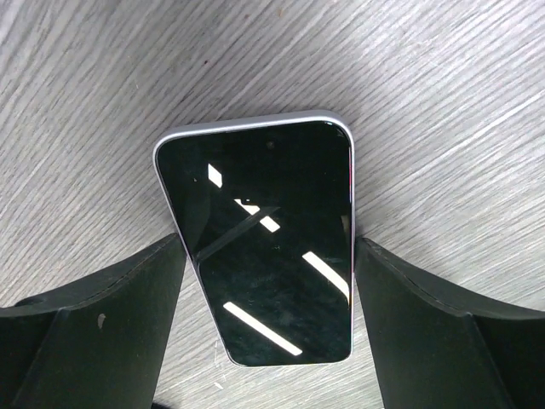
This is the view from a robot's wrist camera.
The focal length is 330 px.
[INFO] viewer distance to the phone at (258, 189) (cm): 12
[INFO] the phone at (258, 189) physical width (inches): 3
